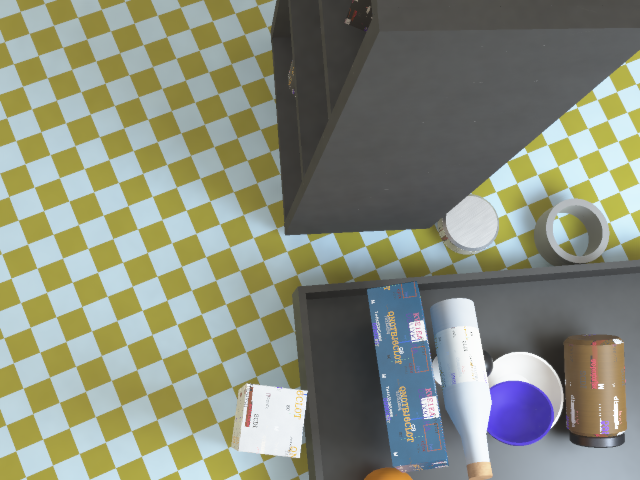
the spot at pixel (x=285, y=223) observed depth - 126 cm.
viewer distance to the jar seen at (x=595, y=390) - 120 cm.
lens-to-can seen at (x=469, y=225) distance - 128 cm.
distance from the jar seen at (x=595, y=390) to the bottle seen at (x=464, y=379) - 20 cm.
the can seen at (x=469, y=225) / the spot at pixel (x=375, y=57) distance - 65 cm.
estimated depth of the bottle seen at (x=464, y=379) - 114 cm.
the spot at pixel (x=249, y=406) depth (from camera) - 102 cm.
